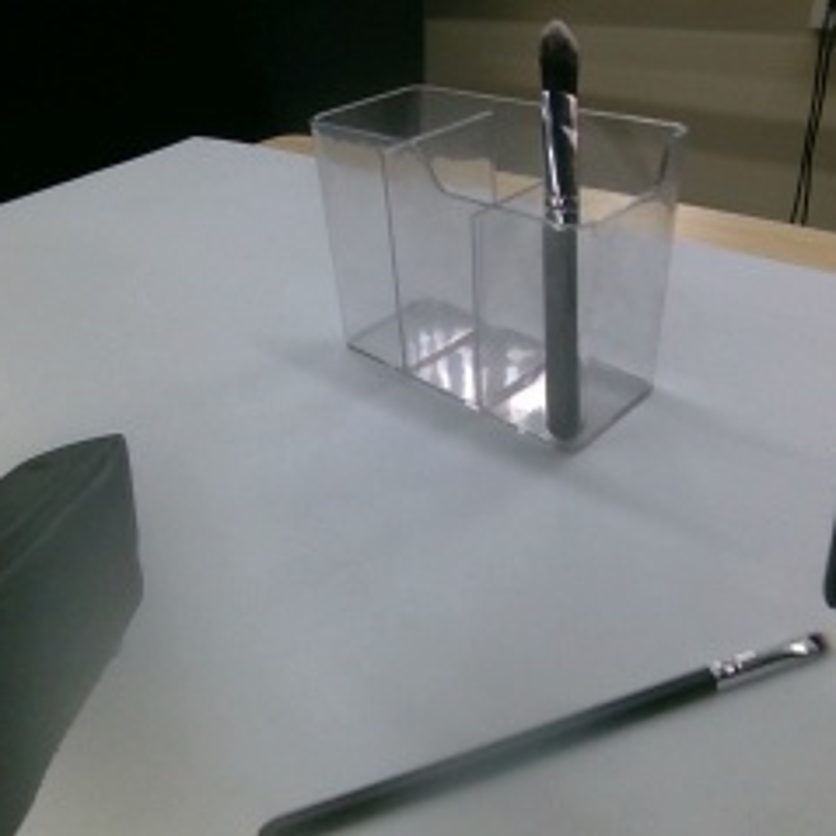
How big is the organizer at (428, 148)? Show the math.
Actual size ≈ 13.2 cm
Edge pixels: (328, 245), (661, 288)
Apparent size = √((661 − 328)² + (288 − 245)²) = 336 px
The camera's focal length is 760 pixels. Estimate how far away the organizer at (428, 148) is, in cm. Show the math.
Distance = focal length × actual size / apparent size = 760 × 13.2 / 336 = 29.9 cm
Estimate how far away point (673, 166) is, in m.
0.241
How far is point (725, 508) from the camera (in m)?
0.242
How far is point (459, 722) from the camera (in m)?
0.189
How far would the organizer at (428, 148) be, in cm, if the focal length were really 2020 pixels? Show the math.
Distance = focal length × actual size / apparent size = 2020 × 13.2 / 336 = 79.4 cm
